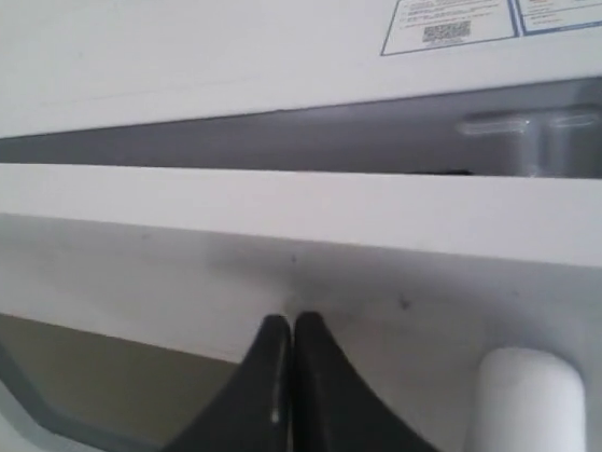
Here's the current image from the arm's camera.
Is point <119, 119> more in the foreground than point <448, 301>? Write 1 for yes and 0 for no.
0
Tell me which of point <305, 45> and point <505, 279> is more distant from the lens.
point <305, 45>
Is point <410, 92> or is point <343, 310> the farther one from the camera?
point <410, 92>
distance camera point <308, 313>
11.6 cm
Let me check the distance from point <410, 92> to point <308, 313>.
8.6 cm
